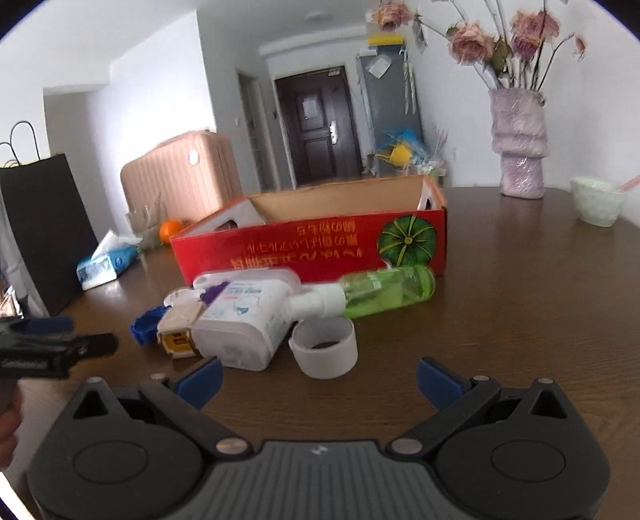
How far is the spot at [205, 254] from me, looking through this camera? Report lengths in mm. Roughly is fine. around 335 mm
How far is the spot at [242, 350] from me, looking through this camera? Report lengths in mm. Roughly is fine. around 200 mm
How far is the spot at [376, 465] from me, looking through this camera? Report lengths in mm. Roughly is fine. around 50 mm
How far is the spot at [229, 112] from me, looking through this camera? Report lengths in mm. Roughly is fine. around 2685 mm
